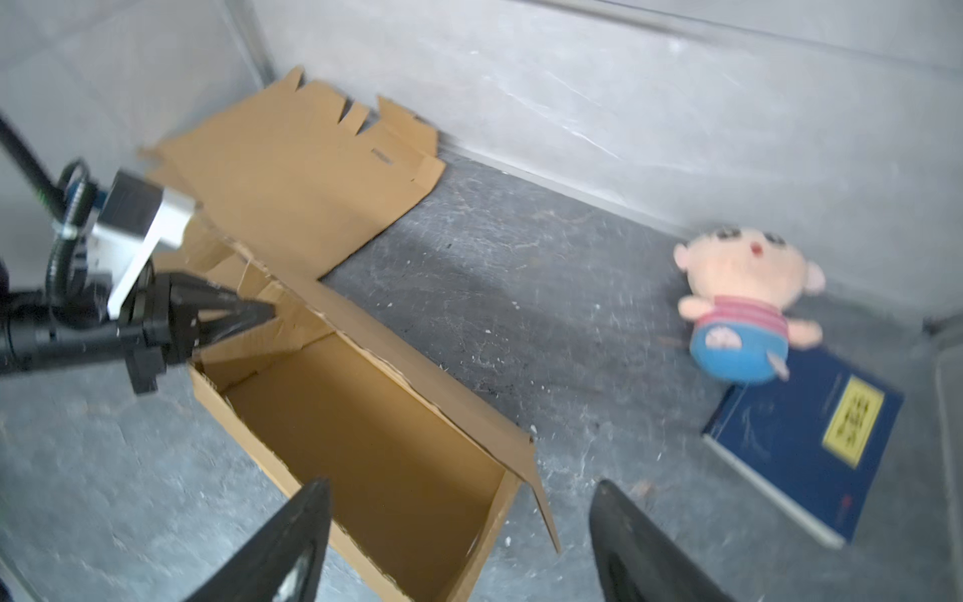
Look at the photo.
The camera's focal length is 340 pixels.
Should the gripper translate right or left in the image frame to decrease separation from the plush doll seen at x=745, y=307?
right
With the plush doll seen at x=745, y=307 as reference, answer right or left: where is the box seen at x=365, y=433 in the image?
left
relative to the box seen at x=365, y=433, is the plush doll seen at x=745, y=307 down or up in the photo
up
